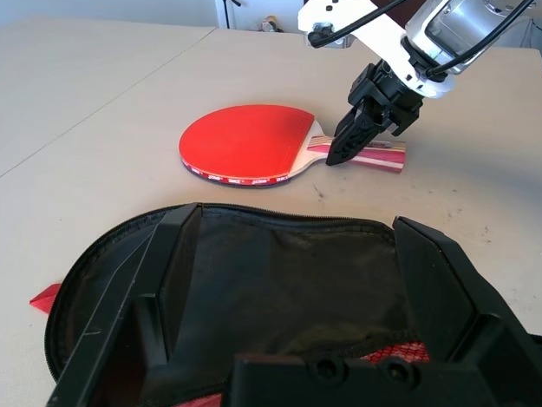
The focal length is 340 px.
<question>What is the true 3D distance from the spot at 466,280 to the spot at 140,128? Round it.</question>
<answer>The distance from the spot at 466,280 to the spot at 140,128 is 44 centimeters.</answer>
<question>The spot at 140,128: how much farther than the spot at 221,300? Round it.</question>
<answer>Taking the spot at 221,300 as the reference, the spot at 140,128 is farther away by 19 centimeters.</answer>
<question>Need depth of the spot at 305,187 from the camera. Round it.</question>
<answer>The picture puts the spot at 305,187 at a depth of 35 centimeters.</answer>
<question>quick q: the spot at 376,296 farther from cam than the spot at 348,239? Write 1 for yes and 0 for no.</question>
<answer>0</answer>
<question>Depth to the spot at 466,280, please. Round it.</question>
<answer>The range from the camera to the spot at 466,280 is 9 centimeters.</answer>
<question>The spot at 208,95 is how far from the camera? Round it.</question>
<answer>From the look of it, the spot at 208,95 is 50 centimeters from the camera.</answer>
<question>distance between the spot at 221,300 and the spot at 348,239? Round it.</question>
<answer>The segment joining the spot at 221,300 and the spot at 348,239 has a length of 12 centimeters.</answer>
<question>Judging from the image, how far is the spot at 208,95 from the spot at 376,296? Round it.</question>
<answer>From the spot at 208,95 to the spot at 376,296 it is 38 centimeters.</answer>
